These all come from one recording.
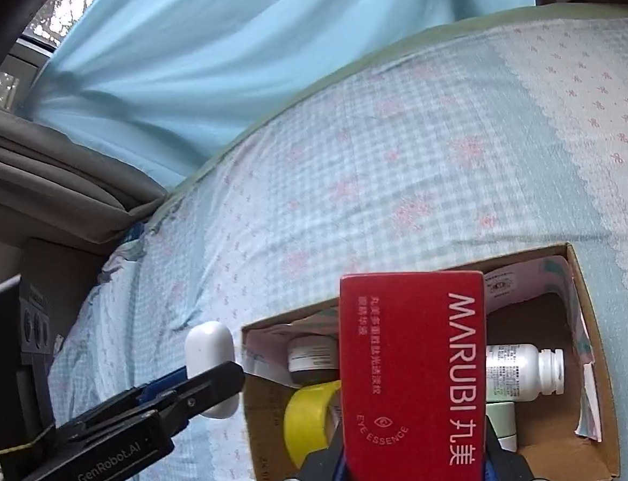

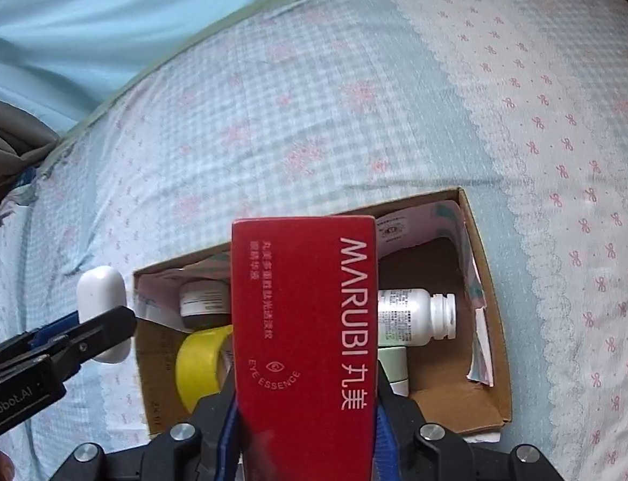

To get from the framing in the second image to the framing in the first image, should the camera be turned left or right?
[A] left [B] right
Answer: A
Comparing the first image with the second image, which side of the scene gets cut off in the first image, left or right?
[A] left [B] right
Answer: B
